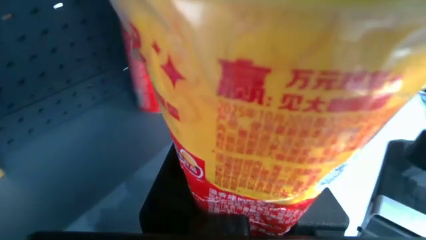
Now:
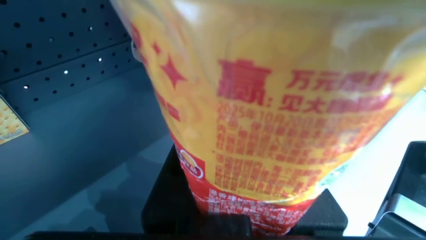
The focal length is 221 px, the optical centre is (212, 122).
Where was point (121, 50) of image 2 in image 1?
[109, 76]
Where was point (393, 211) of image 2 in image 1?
[378, 213]
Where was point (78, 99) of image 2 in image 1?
[70, 126]
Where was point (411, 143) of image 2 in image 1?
[389, 142]
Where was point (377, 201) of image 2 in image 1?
[363, 203]
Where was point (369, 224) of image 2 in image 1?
[358, 228]
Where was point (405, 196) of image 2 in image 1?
[388, 197]
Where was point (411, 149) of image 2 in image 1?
[390, 148]
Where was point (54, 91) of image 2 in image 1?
[48, 121]
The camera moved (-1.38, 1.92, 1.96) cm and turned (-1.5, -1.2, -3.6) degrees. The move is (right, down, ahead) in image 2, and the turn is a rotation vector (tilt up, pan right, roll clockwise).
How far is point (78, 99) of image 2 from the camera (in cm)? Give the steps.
In image 1: (70, 126)
Lens distortion: small
Without the rotation = (70, 126) rotated by (1.5, 1.2, 3.6) degrees = (77, 112)
Parallax in y = 112 - 99 = 13 px
Pixels from centre = 112 - 122 = -10 px
Depth = (focal length × move down - pixels from centre × move ahead) / parallax = (221 × 1.92 - (-10) × 1.96) / 13 = (424.32 - (-19.6)) / 13 = 443.92 / 13 = 34.1 cm
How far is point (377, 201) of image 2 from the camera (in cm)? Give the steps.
In image 1: (363, 203)
Lens distortion: small
Without the rotation = (363, 203) rotated by (1.5, 1.2, 3.6) degrees = (363, 207)
Parallax in x = 363 - 377 = -14 px
Pixels from centre = 363 - 212 = 151 px
Depth = (focal length × move right - pixels from centre × move ahead) / parallax = (221 × (-1.38) - 151 × 1.96) / (-14) = (-304.98 - 295.96) / (-14) = -600.94 / (-14) = 42.9 cm
